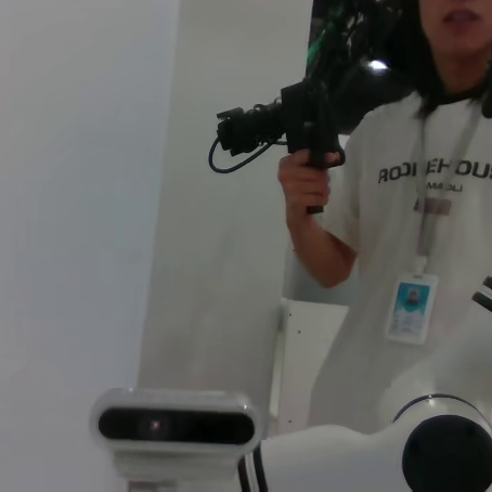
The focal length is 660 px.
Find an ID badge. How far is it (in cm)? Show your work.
Location: (416, 290)
Edges: (404, 343), (419, 274)
Size in the image = √((419 − 404)² + (343 − 274)²) = 71 px
True size ≈ 10.3 cm
Depth = focal length × true size ÷ size in the image = 660 × 10.3 ÷ 71 = 95.7 cm
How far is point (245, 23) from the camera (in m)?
1.82
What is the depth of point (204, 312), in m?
1.74
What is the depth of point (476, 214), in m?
0.95
